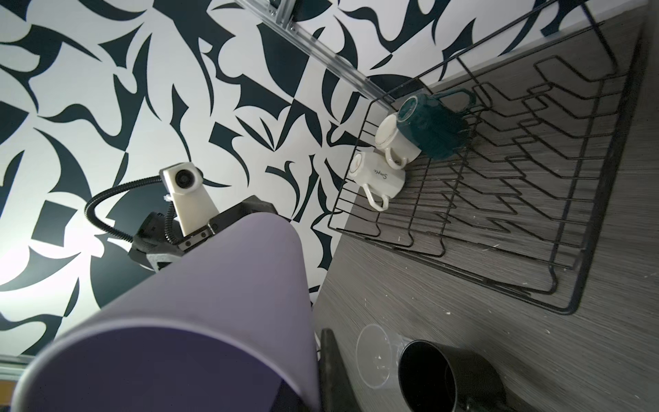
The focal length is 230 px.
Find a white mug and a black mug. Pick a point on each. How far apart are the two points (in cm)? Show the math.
White mug: pixel (381, 181), depth ≈ 50.1 cm
Black mug: pixel (438, 375), depth ≈ 33.1 cm
Gap across the image ≈ 28.1 cm
Depth gap = 50.1 - 33.1 = 17.0 cm
Straight-line distance = √(gap across the image² + depth gap²) = √(28.1² + 17.0²) = 32.8 cm
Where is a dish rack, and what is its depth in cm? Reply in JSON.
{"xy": [495, 213], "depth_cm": 35.6}
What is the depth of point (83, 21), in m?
0.510
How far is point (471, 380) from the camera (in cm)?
26.2
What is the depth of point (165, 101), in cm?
58.2
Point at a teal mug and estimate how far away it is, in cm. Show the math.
Position in the image: (436, 127)
Edge pixels: (399, 130), (466, 121)
Apparent span = √((466 - 399)² + (130 - 121)²) = 68 px
Real span ≈ 11.5 cm
Depth = focal length · real span / apparent span = 230 · 11.5 / 68 = 38.9 cm
